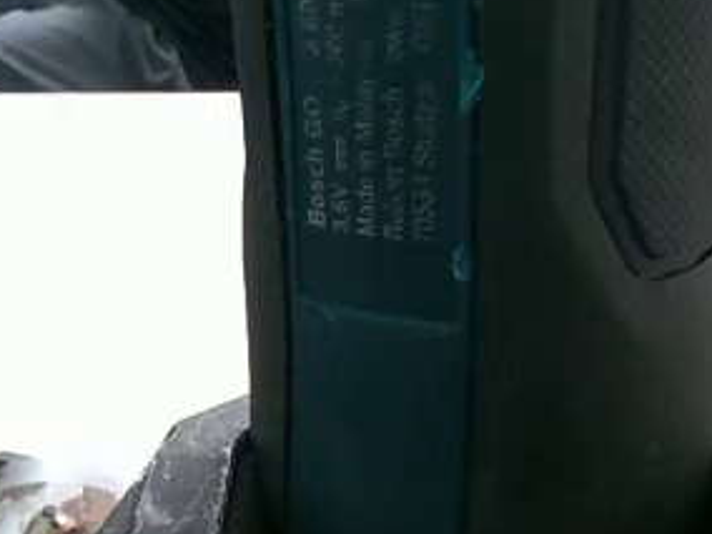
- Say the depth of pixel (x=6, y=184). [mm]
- 526 millimeters.
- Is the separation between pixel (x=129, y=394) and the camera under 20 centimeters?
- No.
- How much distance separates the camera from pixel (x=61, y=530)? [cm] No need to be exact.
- 23 centimeters.
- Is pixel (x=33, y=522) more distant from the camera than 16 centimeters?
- Yes.
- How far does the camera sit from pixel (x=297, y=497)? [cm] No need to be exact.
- 8 centimeters.
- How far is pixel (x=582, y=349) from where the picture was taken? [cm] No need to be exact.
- 6 centimeters.
